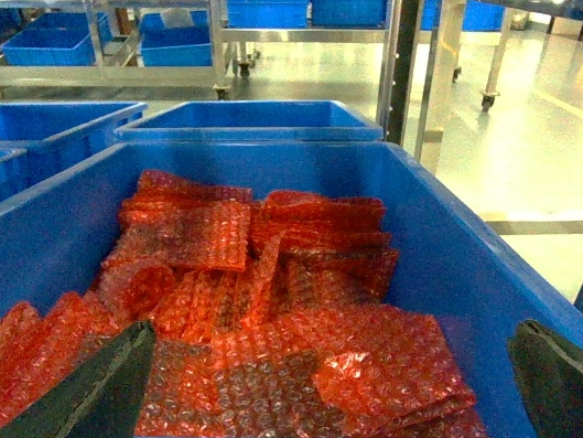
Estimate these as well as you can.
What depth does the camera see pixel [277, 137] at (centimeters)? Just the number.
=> 56.9
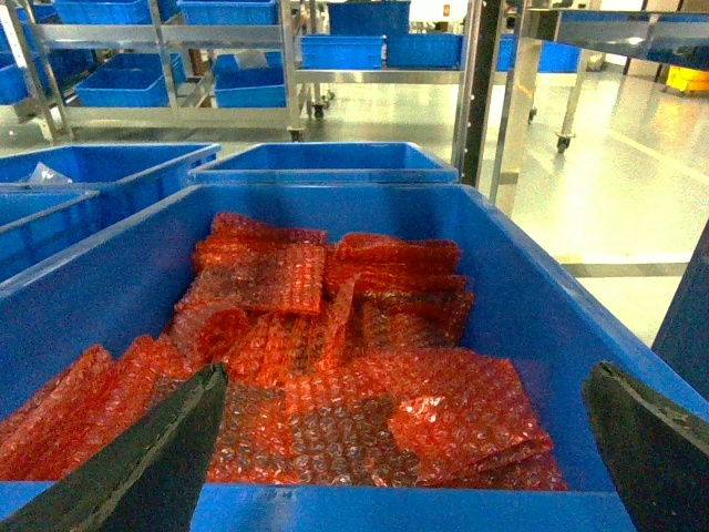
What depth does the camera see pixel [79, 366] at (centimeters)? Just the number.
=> 28.8
